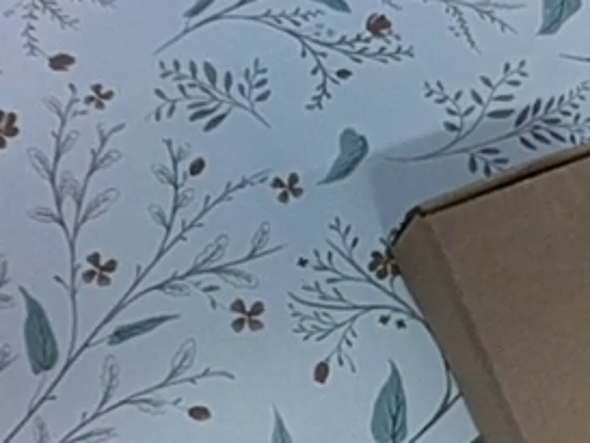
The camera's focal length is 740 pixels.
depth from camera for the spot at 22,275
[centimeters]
The image puts the spot at 22,275 at a depth of 28.9cm.
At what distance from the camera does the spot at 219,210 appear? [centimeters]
The camera is separated from the spot at 219,210 by 29.8cm.
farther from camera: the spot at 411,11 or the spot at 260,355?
Of the pair the spot at 411,11 and the spot at 260,355, the one farther out is the spot at 411,11.
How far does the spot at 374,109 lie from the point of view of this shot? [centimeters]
Along the camera's viewing axis, the spot at 374,109 is 31.3cm out.
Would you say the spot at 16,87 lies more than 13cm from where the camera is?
Yes
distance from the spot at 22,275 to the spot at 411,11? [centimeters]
The segment joining the spot at 22,275 and the spot at 411,11 has a length of 20.6cm.
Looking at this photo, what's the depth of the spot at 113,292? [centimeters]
The distance from the camera to the spot at 113,292 is 28.8cm.
